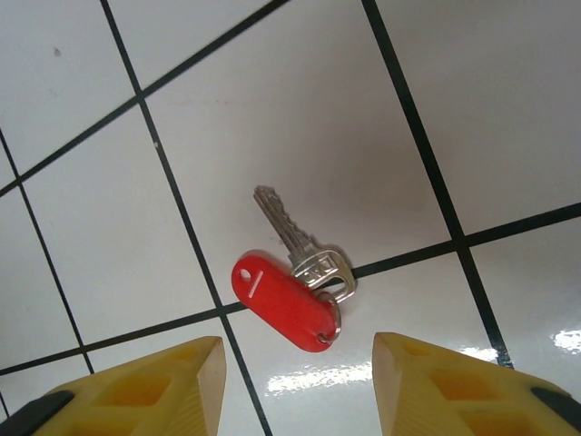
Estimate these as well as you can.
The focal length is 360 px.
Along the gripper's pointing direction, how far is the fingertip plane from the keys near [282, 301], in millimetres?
~42 mm
